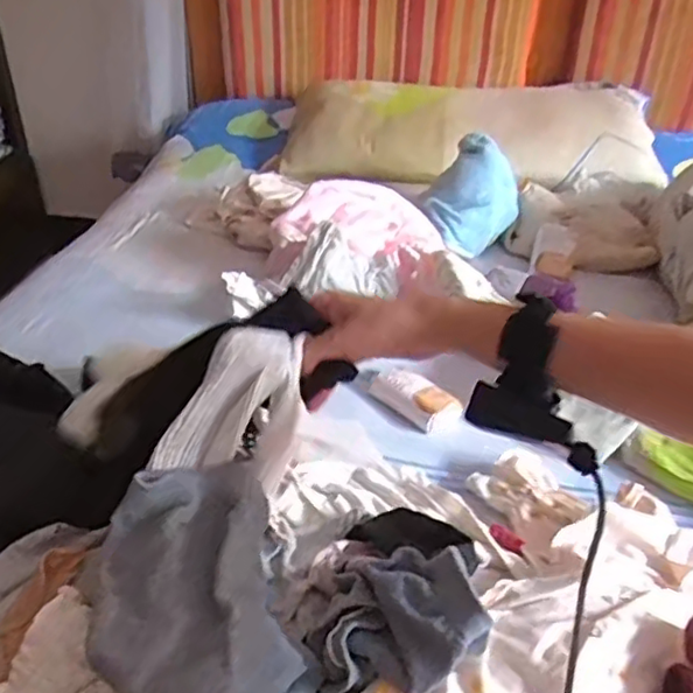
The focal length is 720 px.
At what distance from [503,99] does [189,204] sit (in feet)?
2.058

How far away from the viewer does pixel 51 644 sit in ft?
1.483

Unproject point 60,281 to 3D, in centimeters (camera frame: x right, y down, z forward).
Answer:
(-41.4, -9.4, 104.8)

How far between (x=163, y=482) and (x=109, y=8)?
1419 mm

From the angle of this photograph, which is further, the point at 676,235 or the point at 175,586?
the point at 676,235

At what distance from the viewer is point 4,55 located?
1812mm

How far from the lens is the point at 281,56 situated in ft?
5.205

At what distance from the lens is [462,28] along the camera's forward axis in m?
1.498

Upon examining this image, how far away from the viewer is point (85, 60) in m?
1.723

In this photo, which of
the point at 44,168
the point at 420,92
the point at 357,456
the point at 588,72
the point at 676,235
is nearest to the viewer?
the point at 357,456

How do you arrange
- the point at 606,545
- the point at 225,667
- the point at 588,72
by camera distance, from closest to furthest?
the point at 225,667 → the point at 606,545 → the point at 588,72

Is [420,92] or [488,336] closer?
[488,336]

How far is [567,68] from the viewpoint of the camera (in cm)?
162.2

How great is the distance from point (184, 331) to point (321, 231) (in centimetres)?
21.4

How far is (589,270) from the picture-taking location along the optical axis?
1.077 m

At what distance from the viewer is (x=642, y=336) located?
0.439m

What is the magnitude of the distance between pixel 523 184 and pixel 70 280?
759mm

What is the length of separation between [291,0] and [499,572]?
1.313m

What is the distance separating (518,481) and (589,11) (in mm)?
1198

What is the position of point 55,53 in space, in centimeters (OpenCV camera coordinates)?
(-70.4, -70.9, 175.2)

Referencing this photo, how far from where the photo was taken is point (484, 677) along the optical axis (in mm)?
462

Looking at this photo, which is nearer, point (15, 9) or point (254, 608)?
point (254, 608)

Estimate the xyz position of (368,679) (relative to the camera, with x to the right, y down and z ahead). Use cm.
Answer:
(1.4, 21.1, 46.0)
